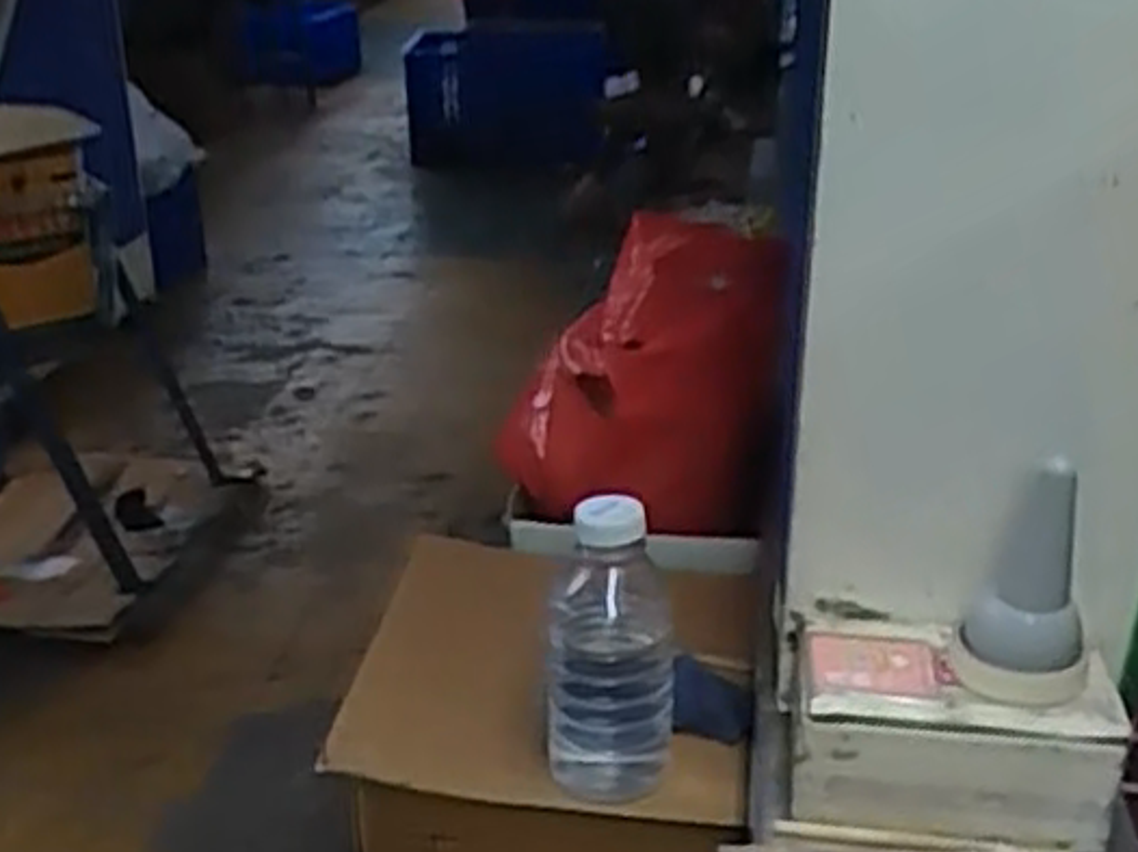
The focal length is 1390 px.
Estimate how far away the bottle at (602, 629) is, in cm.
102.4
